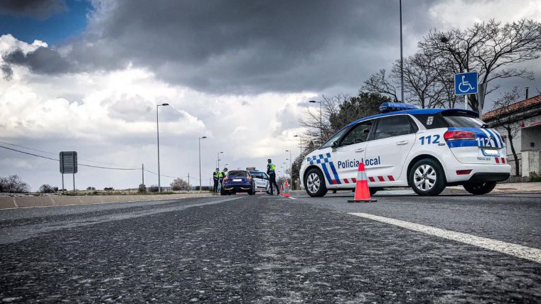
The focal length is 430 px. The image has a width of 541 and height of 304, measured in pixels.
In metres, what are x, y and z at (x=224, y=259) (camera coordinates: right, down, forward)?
(-0.22, 0.51, 2.08)

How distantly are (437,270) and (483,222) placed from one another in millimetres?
2147

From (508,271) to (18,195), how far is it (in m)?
12.6

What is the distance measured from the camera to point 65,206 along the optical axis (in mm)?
10689

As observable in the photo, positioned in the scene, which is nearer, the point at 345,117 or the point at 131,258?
the point at 131,258

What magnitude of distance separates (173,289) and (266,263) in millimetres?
544

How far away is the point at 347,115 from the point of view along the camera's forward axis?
141ft

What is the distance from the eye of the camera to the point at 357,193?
792 cm

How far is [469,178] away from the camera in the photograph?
8664 mm

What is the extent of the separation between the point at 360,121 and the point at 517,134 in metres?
28.5

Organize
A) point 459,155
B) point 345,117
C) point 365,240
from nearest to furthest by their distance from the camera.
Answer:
point 365,240 < point 459,155 < point 345,117

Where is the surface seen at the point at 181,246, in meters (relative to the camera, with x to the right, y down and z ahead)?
(-0.53, 0.56, 2.60)

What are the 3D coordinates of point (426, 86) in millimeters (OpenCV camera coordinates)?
(12510, -5257, 34733)

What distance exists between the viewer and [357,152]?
10463 mm

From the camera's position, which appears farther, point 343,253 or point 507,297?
point 343,253

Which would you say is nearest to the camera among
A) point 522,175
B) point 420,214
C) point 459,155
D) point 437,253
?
point 437,253

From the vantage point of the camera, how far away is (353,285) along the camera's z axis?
1.49 metres

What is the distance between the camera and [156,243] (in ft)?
9.02

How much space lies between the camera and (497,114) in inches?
1363

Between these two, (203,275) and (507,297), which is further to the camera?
(203,275)

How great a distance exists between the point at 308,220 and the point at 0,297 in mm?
2864

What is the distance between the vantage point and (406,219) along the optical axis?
3.90m

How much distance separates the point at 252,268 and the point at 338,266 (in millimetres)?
365
